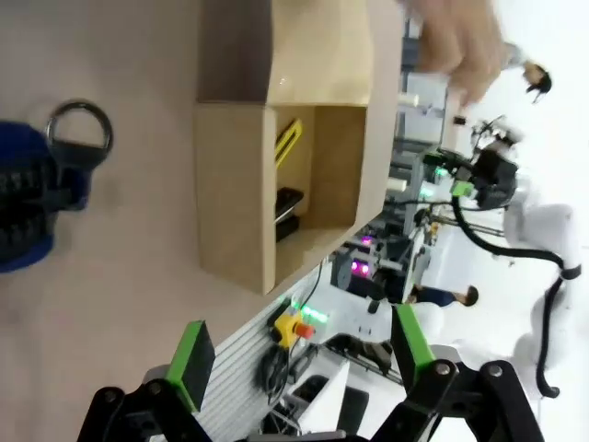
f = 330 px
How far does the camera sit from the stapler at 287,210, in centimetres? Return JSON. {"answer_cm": 43.0}
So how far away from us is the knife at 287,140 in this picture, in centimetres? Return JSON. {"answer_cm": 43.8}
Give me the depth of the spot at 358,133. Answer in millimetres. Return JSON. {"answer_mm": 459}
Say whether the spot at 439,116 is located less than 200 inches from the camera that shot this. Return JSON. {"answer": true}
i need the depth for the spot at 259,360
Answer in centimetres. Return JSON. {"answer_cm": 81.6}
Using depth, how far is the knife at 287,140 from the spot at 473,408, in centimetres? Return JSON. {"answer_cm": 39.9}
